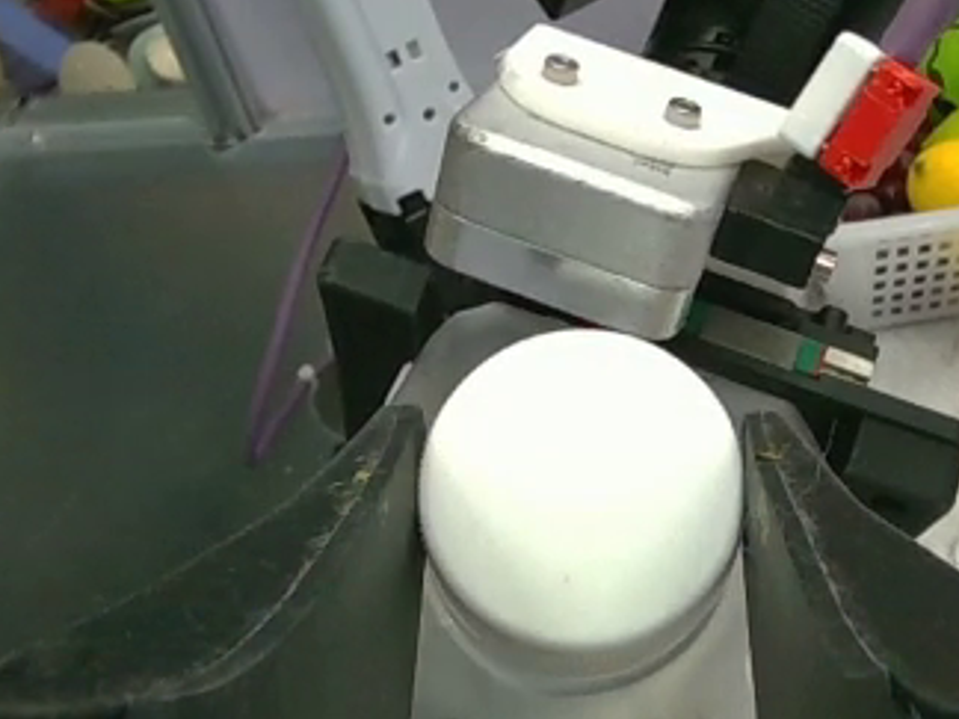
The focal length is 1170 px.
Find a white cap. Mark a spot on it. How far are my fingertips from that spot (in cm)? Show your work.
Where the fingertips would meet: at (590, 435), depth ≈ 14.9 cm
White cap: at (581, 468), depth ≈ 13.5 cm
Forward = object depth − fingertip depth = 13.5 − 14.9 = -1.4 cm
Right of the fingertips ≈ 0.0 cm
Down from the fingertips ≈ 0.2 cm
Straight-line distance = √(forward² + right² + down²) = √((-1.4)² + 0.0² + 0.2²) = 1.4 cm
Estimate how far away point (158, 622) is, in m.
0.081
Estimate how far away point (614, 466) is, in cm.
13.5
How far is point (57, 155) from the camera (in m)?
0.908
